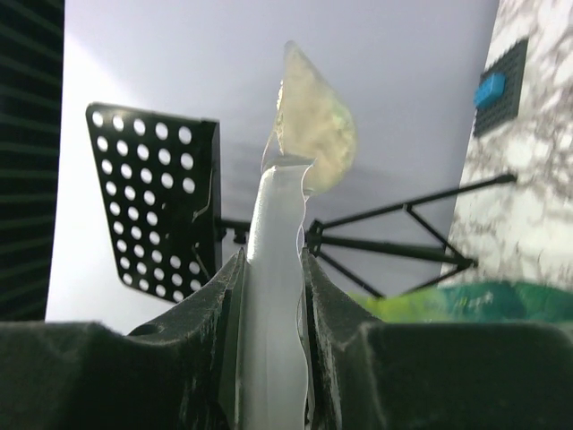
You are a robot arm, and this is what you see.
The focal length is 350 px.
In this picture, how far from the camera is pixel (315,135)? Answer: I'd say 0.168 metres.
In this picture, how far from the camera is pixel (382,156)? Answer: I'd say 0.749 metres.
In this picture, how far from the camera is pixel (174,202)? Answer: I'd say 0.613 metres.
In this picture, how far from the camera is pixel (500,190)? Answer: I'd say 0.555 metres.
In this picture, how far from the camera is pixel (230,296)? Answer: I'd say 0.101 metres.
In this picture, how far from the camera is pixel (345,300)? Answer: I'd say 0.095 metres.
